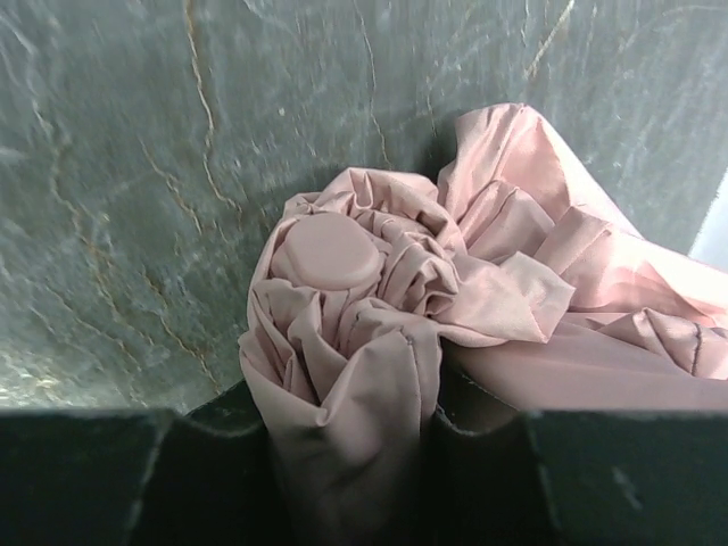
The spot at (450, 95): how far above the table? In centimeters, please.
~0.0 cm
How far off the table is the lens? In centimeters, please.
~10.7 cm
